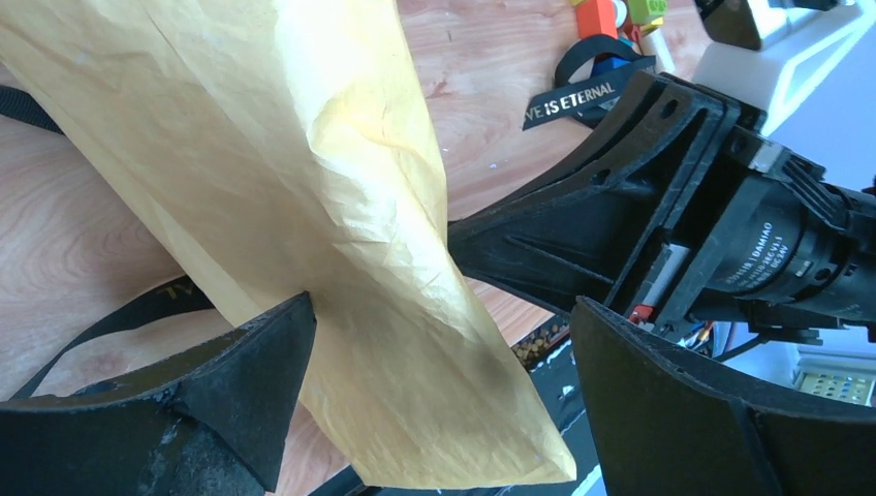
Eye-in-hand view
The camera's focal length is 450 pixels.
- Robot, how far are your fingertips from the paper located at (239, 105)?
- Around 3.4 inches.
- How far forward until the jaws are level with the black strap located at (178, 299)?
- Around 1.5 inches.
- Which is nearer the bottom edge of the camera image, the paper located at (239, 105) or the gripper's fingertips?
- The gripper's fingertips.
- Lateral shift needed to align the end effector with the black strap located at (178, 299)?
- 5.1 inches left.
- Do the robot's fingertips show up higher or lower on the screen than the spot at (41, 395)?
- Higher.
